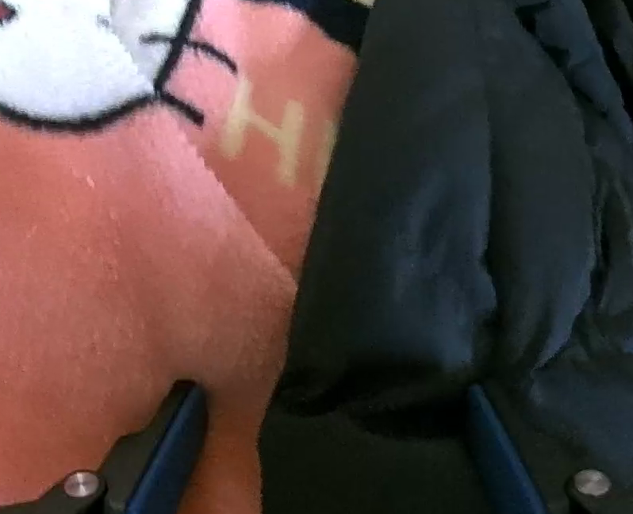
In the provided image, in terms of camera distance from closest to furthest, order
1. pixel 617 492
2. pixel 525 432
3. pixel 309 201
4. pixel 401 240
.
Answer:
1. pixel 617 492
2. pixel 525 432
3. pixel 401 240
4. pixel 309 201

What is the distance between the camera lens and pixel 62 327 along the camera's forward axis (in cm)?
9.0

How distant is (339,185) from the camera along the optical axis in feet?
0.368

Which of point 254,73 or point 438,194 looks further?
point 254,73

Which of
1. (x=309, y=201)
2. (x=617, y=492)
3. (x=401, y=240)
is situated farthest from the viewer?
(x=309, y=201)

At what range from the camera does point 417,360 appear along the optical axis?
0.102m

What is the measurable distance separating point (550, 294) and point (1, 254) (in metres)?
0.135

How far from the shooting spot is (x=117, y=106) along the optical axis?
0.368 ft

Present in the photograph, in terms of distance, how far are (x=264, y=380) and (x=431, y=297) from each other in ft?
0.140

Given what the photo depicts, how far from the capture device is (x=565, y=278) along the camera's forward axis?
0.130m

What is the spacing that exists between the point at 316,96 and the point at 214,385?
89 mm

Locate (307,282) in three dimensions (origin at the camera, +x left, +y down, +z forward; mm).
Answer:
(2, 6, 106)

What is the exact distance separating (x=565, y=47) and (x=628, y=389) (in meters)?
0.203

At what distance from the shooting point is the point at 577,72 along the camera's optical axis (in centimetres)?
24.4

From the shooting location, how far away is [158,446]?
82 mm

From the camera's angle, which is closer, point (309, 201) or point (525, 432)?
point (525, 432)

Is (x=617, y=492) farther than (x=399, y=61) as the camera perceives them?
No

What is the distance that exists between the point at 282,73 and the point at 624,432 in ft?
0.499

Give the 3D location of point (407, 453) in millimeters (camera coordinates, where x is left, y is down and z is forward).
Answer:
(-20, 44, 101)

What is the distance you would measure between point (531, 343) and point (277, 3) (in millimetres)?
132

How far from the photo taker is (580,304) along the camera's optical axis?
0.133 m

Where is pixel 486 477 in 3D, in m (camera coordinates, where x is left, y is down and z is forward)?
(-0.036, 0.047, 0.091)

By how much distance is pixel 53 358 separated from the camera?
87 millimetres
